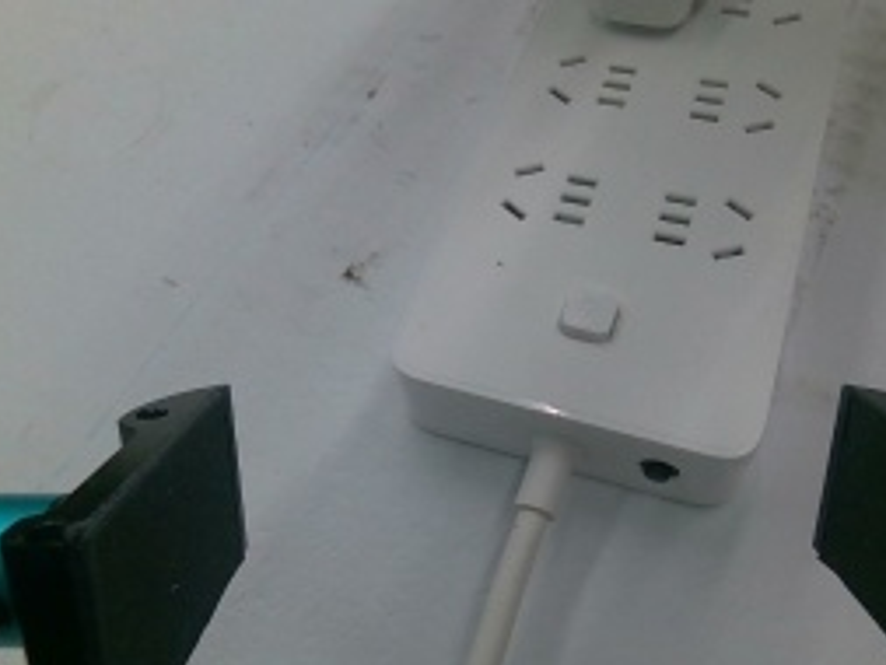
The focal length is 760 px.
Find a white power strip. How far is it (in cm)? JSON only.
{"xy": [593, 330], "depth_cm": 17.3}
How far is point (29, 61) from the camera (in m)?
0.290
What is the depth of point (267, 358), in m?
0.218
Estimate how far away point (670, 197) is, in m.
0.192
